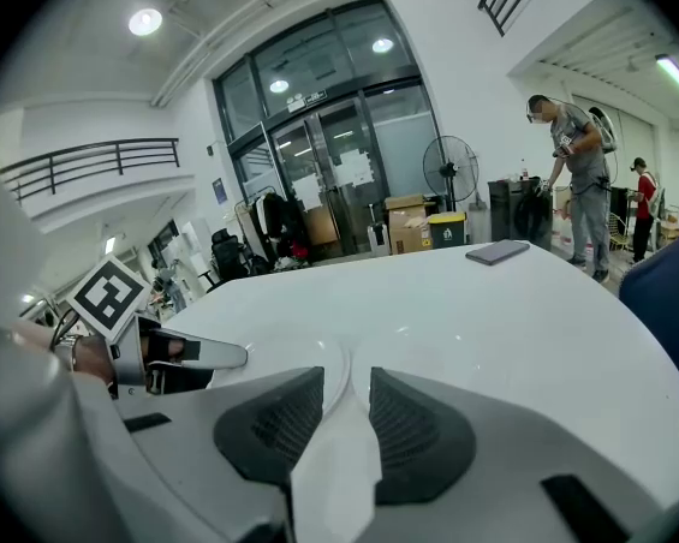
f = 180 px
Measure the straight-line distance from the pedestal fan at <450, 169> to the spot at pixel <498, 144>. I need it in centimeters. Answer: ~89.6cm
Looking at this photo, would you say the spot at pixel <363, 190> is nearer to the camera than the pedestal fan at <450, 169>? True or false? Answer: False
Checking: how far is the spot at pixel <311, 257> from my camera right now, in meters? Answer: ~3.545m
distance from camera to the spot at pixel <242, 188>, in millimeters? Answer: ~3312mm
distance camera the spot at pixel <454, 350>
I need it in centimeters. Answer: ~17.4cm
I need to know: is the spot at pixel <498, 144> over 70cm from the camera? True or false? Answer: True
